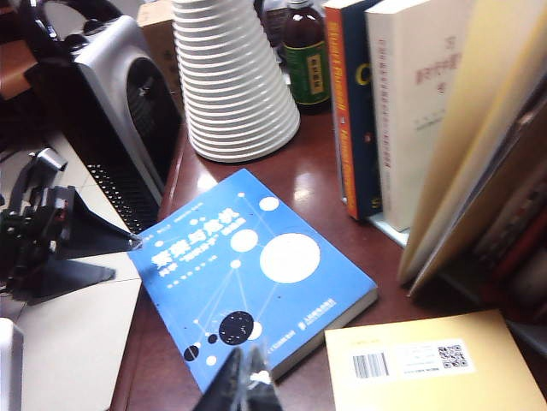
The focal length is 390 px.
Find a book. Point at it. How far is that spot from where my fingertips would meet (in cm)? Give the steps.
Where the fingertips would meet: at (242, 355), depth ≈ 9.6 cm
Book: at (236, 271), depth ≈ 39.4 cm
Forward = object depth − fingertip depth = 39.4 − 9.6 = 29.8 cm
Right of the fingertips ≈ -3.4 cm
Down from the fingertips ≈ 3.1 cm
Distance = √(forward² + right² + down²) = √(29.8² + (-3.4)² + 3.1²) = 30.2 cm
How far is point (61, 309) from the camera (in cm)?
136.4
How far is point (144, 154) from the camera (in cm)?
52.7
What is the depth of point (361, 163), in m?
0.361
